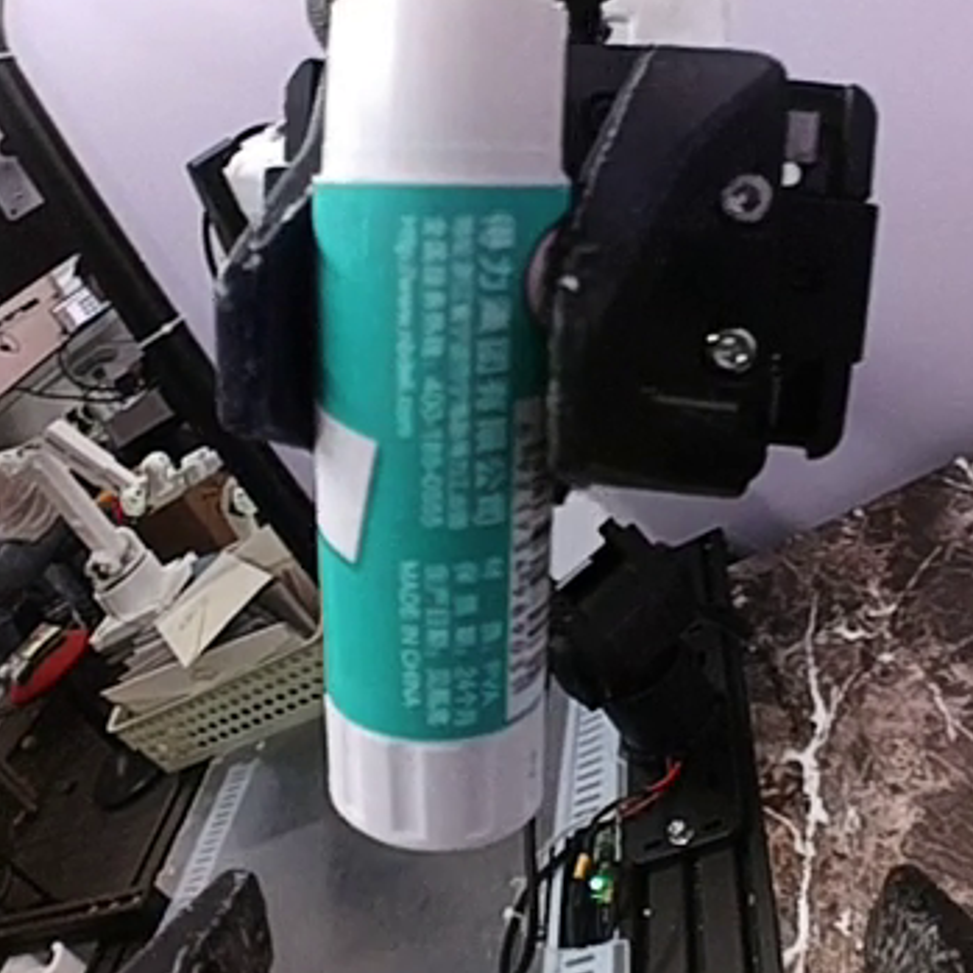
The teal-green label located at (433, 363): how wide? Roughly is fine. Tell me briefly.
It measures about 20 mm.
What's the depth of the teal-green label located at (433, 363) in this frame? Roughly is fine. Tell me briefly.
The teal-green label located at (433, 363) sits about 77 mm away.
